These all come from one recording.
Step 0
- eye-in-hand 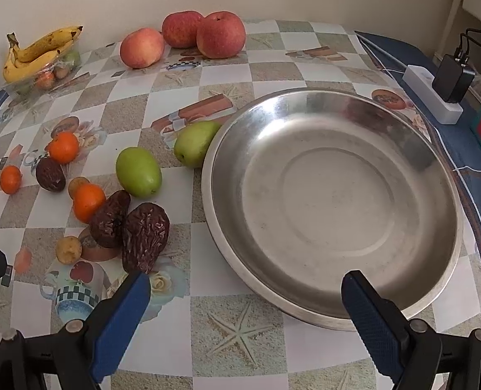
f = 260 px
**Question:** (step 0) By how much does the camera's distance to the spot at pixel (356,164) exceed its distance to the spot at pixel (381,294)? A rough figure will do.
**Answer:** About 7 centimetres.

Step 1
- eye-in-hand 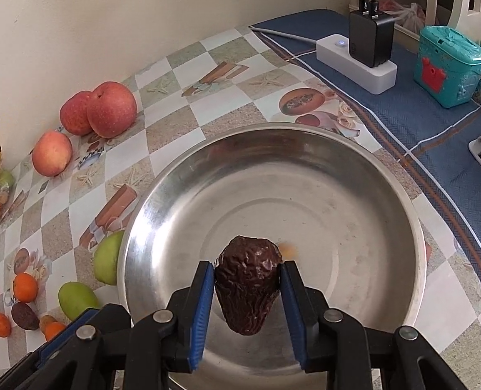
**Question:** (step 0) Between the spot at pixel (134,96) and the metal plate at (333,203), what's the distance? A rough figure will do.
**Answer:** It's about 27 centimetres.

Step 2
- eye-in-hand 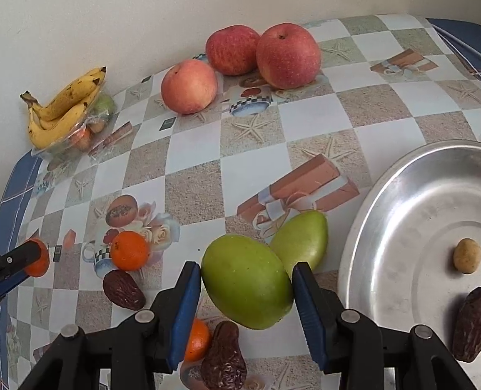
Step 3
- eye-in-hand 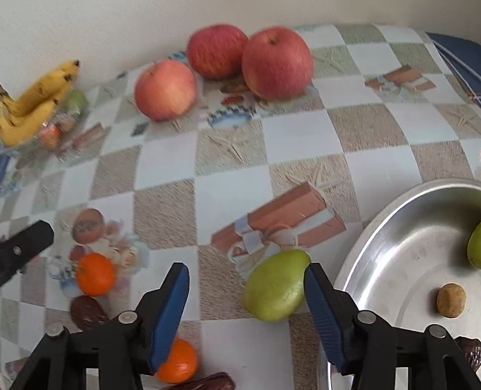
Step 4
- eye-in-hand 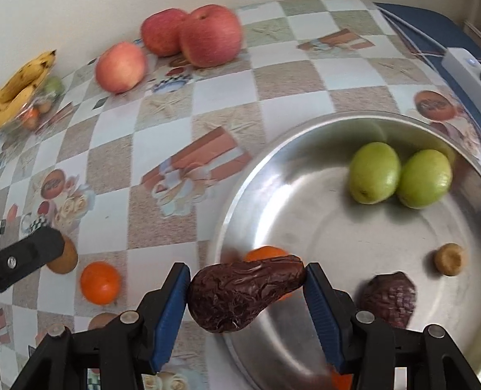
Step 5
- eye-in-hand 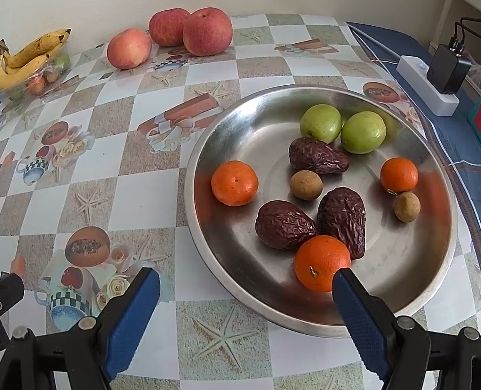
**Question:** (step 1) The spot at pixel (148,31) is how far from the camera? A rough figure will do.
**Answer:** 36 centimetres.

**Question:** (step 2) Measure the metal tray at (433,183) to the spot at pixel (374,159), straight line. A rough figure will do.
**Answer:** Best guess: 6 centimetres.

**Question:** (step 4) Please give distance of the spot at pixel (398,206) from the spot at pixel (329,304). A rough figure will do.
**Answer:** ~13 centimetres

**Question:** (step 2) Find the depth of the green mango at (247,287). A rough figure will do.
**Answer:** It's roughly 10 centimetres from the lens.

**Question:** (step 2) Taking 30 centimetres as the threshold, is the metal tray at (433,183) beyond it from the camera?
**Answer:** no

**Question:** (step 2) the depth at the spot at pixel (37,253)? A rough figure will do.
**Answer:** 16 centimetres.

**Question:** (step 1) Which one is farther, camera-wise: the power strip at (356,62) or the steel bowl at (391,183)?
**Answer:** The power strip is more distant.

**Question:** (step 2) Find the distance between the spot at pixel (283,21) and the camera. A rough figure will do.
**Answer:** 34 centimetres.

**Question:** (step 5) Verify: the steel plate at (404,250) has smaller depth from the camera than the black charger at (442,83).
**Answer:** yes

